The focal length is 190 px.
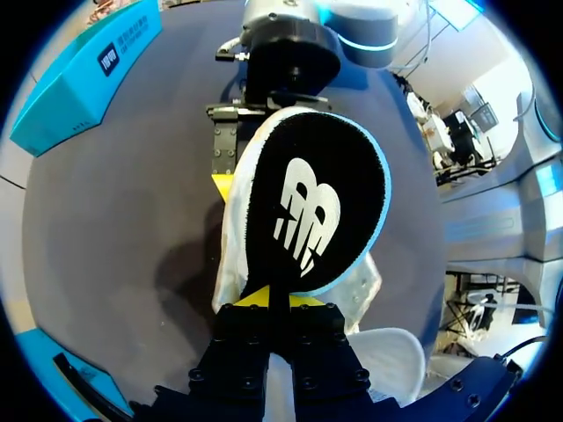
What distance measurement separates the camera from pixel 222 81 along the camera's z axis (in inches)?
8.75

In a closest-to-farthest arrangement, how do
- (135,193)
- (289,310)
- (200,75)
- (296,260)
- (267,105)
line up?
(289,310)
(296,260)
(267,105)
(135,193)
(200,75)

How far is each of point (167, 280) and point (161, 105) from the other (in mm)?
240

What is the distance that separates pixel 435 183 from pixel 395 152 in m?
0.139

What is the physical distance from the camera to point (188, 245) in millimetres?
180

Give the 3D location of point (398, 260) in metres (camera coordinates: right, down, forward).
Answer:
(0.179, 0.069, 0.234)

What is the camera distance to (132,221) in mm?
168

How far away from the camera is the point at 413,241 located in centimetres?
24.7

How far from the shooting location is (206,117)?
0.681ft

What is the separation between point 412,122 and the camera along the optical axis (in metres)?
0.309

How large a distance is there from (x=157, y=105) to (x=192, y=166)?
13.2 centimetres

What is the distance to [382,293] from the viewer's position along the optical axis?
22.0 centimetres

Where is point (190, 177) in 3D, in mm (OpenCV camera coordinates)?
(-102, -43, 192)

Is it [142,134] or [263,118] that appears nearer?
[263,118]

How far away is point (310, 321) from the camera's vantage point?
2.99 inches

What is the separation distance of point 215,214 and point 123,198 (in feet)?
0.415

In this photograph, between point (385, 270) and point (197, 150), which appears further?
point (385, 270)
